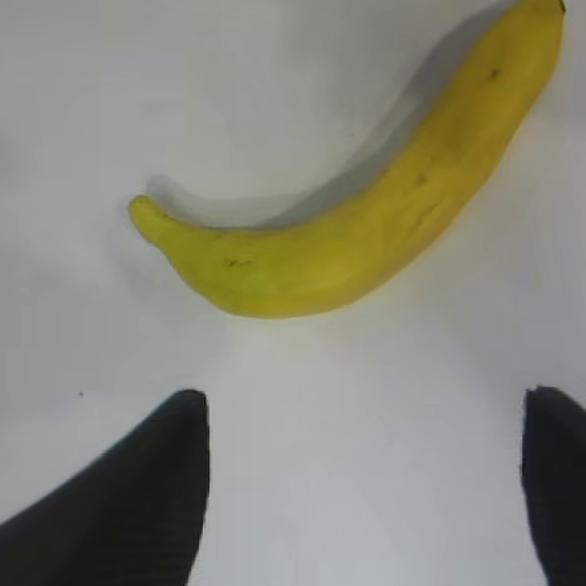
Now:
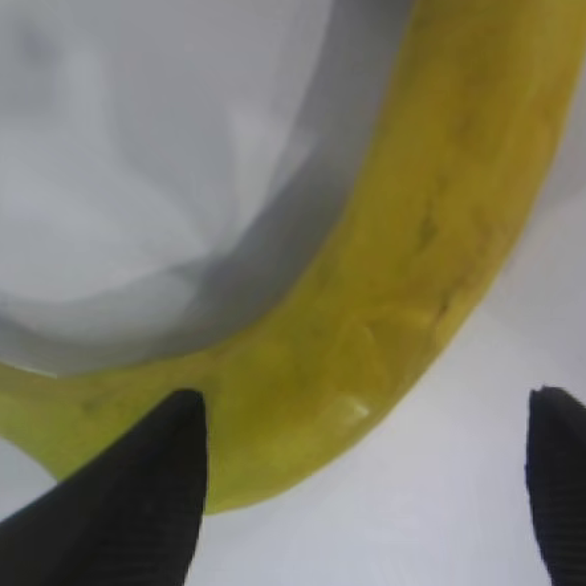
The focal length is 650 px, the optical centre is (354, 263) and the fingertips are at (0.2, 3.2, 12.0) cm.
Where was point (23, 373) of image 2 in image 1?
[178, 220]
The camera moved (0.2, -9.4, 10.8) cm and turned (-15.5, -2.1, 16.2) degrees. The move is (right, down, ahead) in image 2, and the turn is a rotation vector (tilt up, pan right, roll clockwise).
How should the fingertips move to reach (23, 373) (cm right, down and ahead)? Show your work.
In image 1: (178, 220)
Lens distortion: small
With the camera's turn undone = (178, 220) rotated by (15.5, 2.1, -16.2) degrees = (165, 90)
Disparity in y = 90 − 373 = -283 px
Pixels from centre = 90 − 263 = -173 px
Depth = (focal length × move down − pixels from centre × move ahead) ÷ disparity = (650 × (-9.4) − (-173) × 10.8) ÷ (-283) = (-6110 − (-1868.4)) ÷ (-283) = -4241.6 ÷ (-283) = 15.0 cm
Right of the camera = (x − centre x) × depth ÷ focal length = (23 − 354) × 15.0 ÷ 650 = -7.6 cm
Down from the camera = (y − centre y) × depth ÷ focal length = (373 − 263) × 15.0 ÷ 650 = 2.5 cm
From the fingertips = (right, down, depth) − fingertips = (-7.6, 2.5, 15.0) − (0.2, 3.2, 12.0) = (-7.8, -0.7, 3.0) cm
Between the fingers? no
